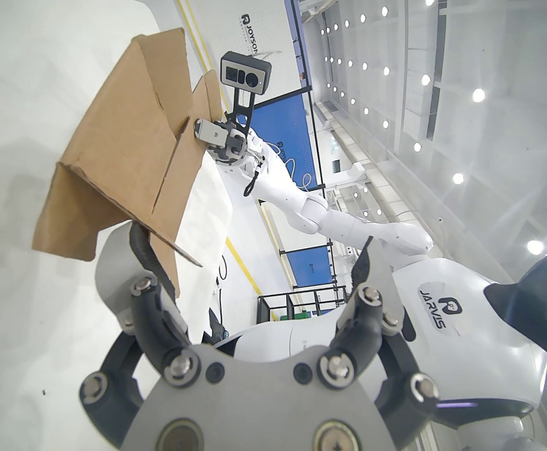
- depth reading for the spot at column 392, row 73: 4.15 m
- camera-nearest of the spot at column 475, row 209 and the spot at column 379, row 121: the spot at column 475, row 209
- the spot at column 65, row 167 depth (from camera): 0.09 m
- straight-line distance the spot at column 294, row 96 to the spot at column 392, row 73: 3.37 m
- nearest to cam (the spot at column 294, row 96|the spot at column 276, row 342): the spot at column 276, row 342
- the spot at column 253, row 295 depth: 2.48 m
- spatial distance the spot at column 65, row 167 to the spot at column 276, row 342: 0.56 m
